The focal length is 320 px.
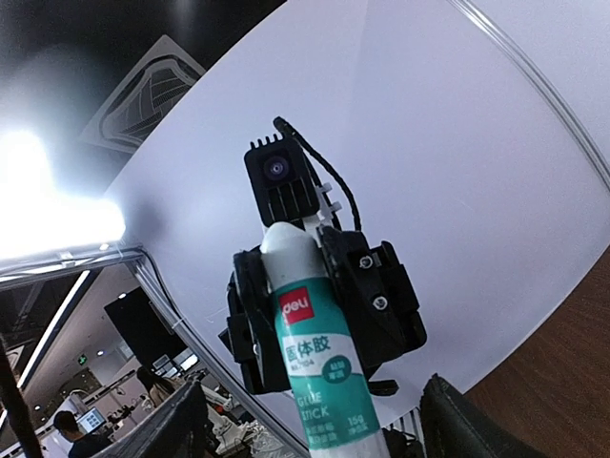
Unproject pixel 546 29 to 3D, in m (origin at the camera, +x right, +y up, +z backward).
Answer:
(0.486, 0.404, -0.451)

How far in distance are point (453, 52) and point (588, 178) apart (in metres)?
0.447

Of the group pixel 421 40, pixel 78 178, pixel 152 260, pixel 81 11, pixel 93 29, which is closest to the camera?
pixel 421 40

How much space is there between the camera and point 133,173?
72.1 centimetres

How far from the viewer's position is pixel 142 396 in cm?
316.9

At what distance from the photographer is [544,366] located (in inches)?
17.43

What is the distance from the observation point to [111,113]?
1860 millimetres

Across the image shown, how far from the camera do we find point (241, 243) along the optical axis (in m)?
0.687

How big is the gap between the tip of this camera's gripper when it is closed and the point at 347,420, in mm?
14

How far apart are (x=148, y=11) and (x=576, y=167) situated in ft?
7.282

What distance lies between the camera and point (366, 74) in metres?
0.638

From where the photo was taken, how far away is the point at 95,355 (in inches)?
137.70

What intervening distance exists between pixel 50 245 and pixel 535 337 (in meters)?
0.961

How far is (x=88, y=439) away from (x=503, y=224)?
301.0 cm

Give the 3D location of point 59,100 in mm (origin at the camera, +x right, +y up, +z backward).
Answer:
(-1544, 778, -1480)

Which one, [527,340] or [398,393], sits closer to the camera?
[527,340]

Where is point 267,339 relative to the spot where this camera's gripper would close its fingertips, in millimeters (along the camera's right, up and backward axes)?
(-17, 14, -19)

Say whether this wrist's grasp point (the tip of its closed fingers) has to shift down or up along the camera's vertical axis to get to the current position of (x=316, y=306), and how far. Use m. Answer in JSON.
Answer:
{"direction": "up", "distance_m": 0.030}

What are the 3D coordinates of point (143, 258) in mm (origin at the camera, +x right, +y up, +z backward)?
(-408, -77, -723)

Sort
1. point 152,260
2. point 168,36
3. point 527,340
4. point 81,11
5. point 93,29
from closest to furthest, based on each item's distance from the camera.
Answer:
point 527,340 < point 152,260 < point 81,11 < point 93,29 < point 168,36

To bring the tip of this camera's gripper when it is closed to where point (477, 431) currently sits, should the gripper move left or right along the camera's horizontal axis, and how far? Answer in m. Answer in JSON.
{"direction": "right", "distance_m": 0.038}

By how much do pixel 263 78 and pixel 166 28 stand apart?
162.8 centimetres

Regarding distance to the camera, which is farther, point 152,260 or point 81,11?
point 81,11

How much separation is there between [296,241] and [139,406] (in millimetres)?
4110

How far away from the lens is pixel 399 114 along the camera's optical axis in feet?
2.076

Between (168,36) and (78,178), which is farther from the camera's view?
(78,178)

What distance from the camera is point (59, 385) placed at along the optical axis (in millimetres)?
3422
